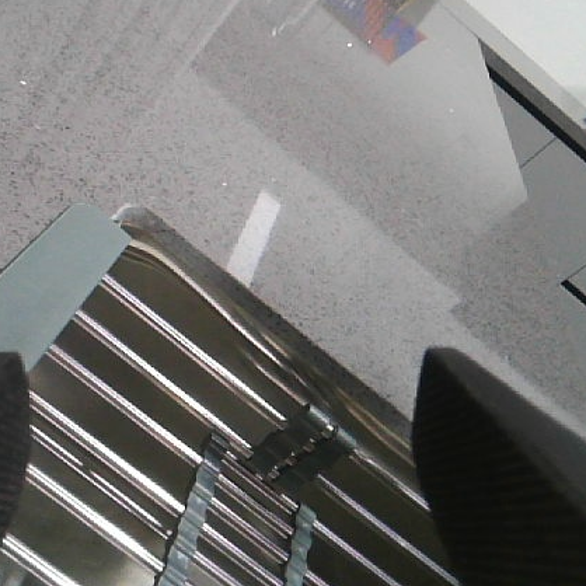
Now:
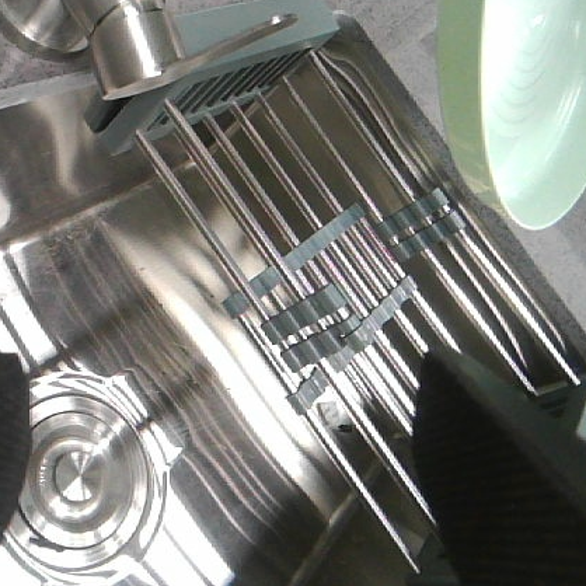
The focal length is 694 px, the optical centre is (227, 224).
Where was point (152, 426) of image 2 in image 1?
out of view
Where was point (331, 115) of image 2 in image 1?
[151, 342]
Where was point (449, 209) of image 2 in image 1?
[333, 432]
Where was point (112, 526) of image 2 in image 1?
out of view
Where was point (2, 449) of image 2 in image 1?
on the gripper
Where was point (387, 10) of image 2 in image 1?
[177, 166]
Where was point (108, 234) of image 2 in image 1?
out of view
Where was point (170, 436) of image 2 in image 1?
out of view
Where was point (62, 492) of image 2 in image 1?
out of view
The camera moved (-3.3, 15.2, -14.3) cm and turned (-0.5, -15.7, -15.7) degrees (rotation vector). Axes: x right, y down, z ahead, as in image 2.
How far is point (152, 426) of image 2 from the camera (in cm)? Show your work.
Same point in image 1: out of view, so can't triangulate
Depth ~ 50.8 cm
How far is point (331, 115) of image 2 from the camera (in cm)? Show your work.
Same point in image 1: (151, 342)
Lens distortion: small
With the camera's turn undone = (151, 342) rotated by (0.5, 15.7, 15.7) degrees = (312, 337)
Shift in y = 337 - 115 = 222 px
Pixels from centre = 337 - 224 = 113 px
Depth = (focal length * move down - pixels from centre * move ahead) / shift = (694 * 15.2 - 113 * (-14.3)) / 222 = (10548.8 - (-1615.9)) / 222 = 12164.7 / 222 = 54.8 cm
